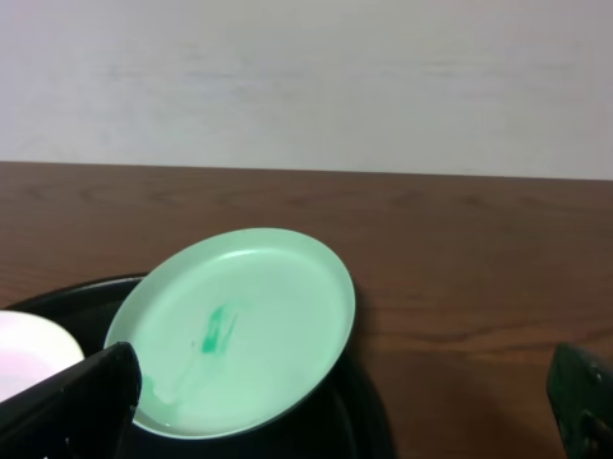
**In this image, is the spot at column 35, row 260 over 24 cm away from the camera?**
Yes.

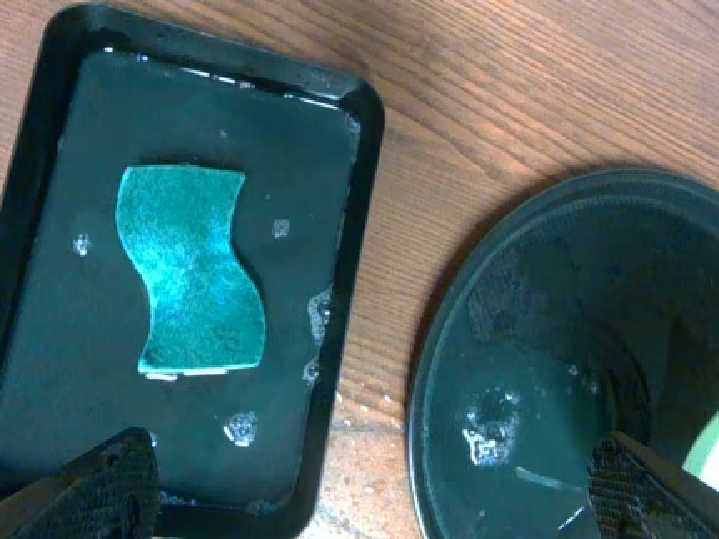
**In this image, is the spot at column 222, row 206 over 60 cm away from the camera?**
No.

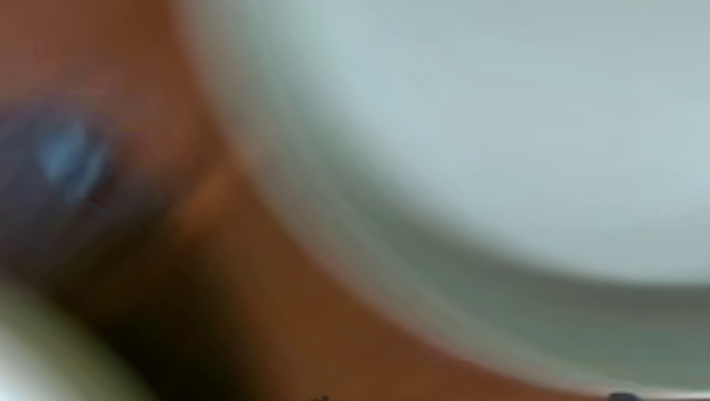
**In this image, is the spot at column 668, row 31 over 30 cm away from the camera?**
No.

